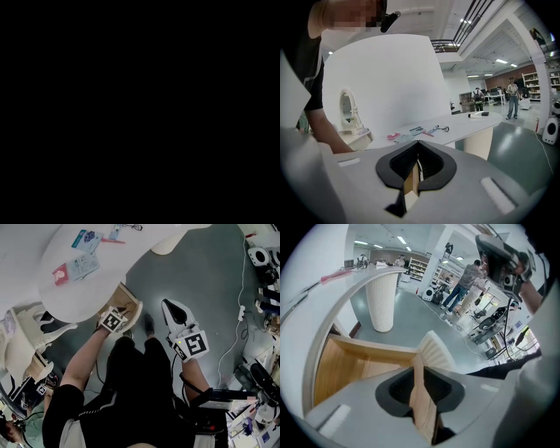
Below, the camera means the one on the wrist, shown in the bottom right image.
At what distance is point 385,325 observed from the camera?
760 mm

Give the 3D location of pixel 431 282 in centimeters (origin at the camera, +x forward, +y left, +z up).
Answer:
(186.6, -40.6, 181.7)

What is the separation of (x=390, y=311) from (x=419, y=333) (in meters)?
0.528

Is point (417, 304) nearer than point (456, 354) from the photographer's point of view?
No

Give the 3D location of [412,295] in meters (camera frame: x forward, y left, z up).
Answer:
(1.913, 0.216, 1.273)

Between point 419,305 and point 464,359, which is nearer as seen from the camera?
point 464,359

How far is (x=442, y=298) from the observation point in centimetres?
186.8

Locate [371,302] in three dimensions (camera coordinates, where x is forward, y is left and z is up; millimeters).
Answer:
(512, 457, 320)

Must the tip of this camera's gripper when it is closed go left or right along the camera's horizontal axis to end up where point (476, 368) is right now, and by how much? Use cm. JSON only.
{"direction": "right", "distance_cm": 111.3}

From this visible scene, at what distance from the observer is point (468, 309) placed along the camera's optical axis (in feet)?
6.128

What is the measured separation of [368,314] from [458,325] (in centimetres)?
211.5

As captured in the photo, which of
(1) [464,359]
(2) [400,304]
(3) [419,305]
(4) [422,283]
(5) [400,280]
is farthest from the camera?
(5) [400,280]

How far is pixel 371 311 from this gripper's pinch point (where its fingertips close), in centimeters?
76.2

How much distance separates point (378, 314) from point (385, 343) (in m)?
0.347

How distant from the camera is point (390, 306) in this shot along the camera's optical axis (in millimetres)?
629

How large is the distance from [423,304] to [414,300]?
27.6 centimetres

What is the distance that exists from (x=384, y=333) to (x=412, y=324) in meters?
0.469

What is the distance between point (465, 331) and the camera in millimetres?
1662

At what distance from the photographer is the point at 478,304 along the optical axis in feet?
5.442

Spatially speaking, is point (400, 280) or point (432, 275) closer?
point (432, 275)

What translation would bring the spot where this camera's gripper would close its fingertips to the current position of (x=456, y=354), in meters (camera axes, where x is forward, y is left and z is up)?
(0.914, -0.632, -0.275)

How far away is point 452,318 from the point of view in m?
1.832

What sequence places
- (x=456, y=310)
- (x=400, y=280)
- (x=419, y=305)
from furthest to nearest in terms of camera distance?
(x=400, y=280), (x=456, y=310), (x=419, y=305)

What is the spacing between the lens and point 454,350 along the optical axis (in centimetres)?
106.9

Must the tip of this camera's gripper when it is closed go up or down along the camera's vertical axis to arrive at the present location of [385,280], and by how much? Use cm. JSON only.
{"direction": "up", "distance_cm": 49.9}

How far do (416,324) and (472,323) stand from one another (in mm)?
2724

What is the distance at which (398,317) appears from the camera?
111.4 cm
